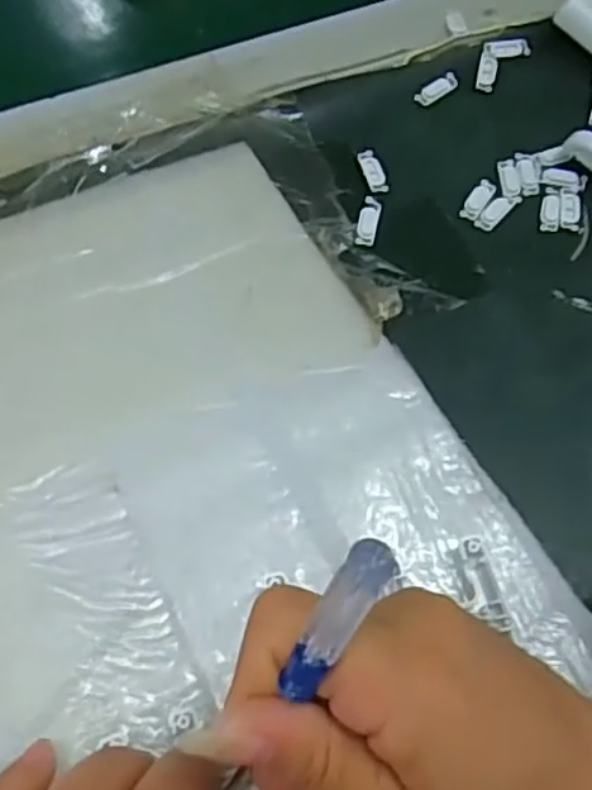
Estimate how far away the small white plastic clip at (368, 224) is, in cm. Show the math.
Edges: (374, 196), (362, 246)
Real size ≈ 2.3 cm
Apparent size = √((374 - 362)² + (246 - 196)²) = 51 px
Focal length ≈ 790 px
Distance from the camera = focal length · real size / apparent size = 790 · 2.3 / 51 = 35.6 cm
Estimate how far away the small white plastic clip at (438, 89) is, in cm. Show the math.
Edges: (416, 102), (456, 76)
Real size ≈ 2.3 cm
Apparent size = √((456 - 416)² + (102 - 76)²) = 48 px
Distance from the camera = focal length · real size / apparent size = 790 · 2.3 / 48 = 37.9 cm
